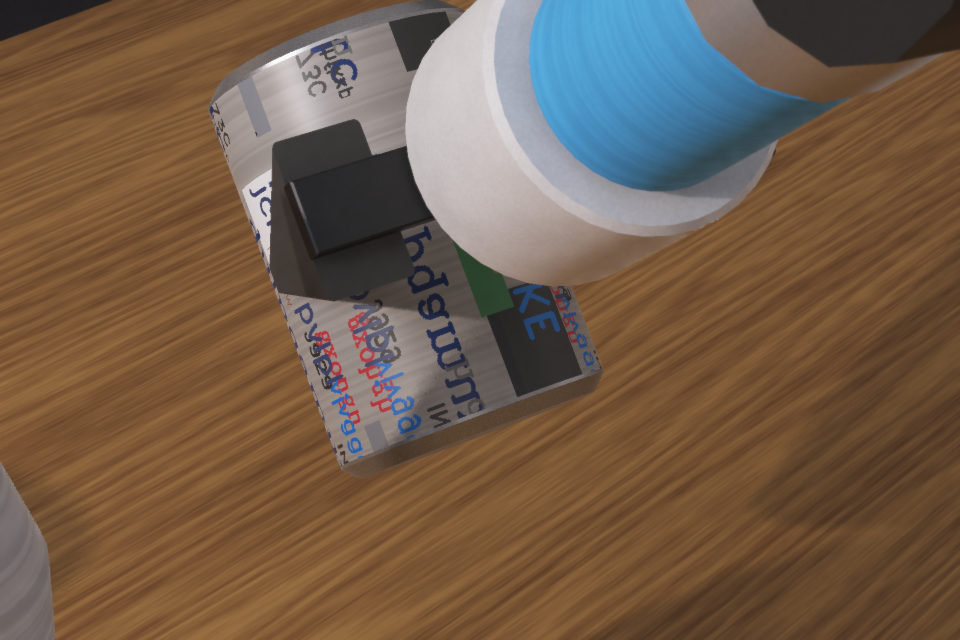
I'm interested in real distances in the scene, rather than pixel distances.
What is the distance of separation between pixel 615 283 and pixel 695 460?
0.119 meters

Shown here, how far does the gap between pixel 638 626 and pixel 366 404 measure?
15.4 cm

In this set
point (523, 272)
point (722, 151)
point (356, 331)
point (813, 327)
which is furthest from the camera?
point (813, 327)

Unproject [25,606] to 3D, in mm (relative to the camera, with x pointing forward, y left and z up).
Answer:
(455, 93, -58)

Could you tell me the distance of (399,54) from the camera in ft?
1.842

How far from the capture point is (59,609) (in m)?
0.672

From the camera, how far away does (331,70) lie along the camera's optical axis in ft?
1.831

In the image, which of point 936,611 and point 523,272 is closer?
point 523,272

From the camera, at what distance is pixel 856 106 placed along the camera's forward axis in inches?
39.10

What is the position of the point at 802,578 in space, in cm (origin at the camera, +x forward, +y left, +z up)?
(69.8, -10.1, -8.1)

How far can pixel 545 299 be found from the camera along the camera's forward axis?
1.861ft

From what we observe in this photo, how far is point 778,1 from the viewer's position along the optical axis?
1.071 ft

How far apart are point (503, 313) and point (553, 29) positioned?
140mm

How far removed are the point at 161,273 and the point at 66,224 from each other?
5.5 cm

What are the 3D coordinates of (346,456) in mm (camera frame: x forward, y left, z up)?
(573, 34, -35)

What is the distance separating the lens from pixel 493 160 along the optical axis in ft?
1.470

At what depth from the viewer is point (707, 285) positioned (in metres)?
0.852

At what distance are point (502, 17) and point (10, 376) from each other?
1.266 ft

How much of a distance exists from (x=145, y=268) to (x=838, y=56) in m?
0.562

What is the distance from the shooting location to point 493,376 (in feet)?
1.817

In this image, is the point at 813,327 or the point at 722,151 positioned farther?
the point at 813,327

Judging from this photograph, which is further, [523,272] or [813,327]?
[813,327]

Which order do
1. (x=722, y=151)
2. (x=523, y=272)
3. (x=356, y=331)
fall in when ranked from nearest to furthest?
(x=722, y=151) < (x=523, y=272) < (x=356, y=331)
